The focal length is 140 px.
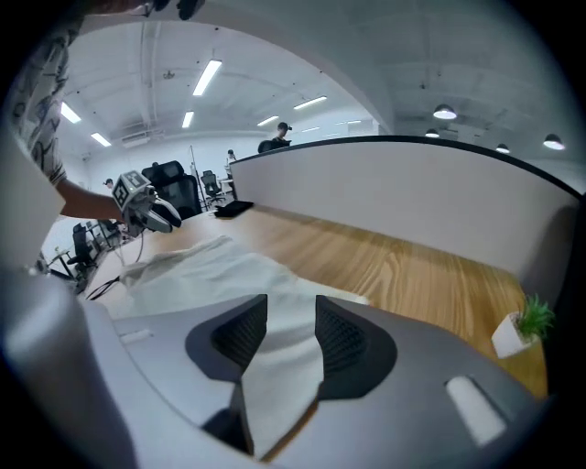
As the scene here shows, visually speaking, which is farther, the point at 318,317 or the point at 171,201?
the point at 171,201

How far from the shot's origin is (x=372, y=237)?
0.33 meters

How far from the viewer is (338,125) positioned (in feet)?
12.53

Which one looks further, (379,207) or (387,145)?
(379,207)

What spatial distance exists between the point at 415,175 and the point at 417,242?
164 millimetres

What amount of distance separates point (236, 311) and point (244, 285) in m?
0.17

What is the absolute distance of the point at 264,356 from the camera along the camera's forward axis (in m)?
0.12

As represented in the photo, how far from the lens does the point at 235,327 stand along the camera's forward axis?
0.06 m

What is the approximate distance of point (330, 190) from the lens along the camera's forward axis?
40.6 cm

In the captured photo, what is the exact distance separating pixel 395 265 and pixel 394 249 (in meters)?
0.06

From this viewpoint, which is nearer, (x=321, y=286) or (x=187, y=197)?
(x=321, y=286)

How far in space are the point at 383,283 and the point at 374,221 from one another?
0.20 metres

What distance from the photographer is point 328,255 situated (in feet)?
0.96

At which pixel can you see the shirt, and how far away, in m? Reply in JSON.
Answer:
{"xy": [197, 266], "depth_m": 0.271}

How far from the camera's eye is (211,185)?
3.96 m

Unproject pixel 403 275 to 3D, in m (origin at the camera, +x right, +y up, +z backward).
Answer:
(0.200, -0.085, -0.207)

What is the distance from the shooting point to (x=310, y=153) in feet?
1.30

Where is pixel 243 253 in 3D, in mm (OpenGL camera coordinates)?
(-114, -56, -302)
